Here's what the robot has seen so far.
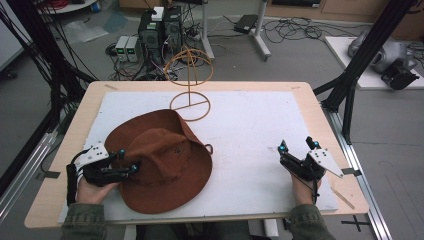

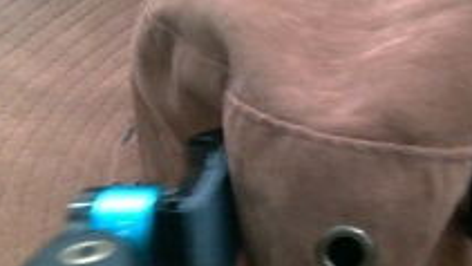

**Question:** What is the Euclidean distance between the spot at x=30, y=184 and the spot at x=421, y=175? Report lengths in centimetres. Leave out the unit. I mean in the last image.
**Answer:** 14.4

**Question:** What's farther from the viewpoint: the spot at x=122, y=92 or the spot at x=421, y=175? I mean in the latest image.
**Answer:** spot at x=122, y=92

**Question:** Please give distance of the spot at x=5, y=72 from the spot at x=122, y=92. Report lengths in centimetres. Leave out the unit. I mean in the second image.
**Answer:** 4.4

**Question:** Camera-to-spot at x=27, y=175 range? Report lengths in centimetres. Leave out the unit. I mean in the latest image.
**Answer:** 17.7

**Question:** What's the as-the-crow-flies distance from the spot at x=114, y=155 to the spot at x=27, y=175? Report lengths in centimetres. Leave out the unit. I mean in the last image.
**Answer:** 3.0

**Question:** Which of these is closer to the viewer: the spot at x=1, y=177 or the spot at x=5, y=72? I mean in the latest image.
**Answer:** spot at x=1, y=177

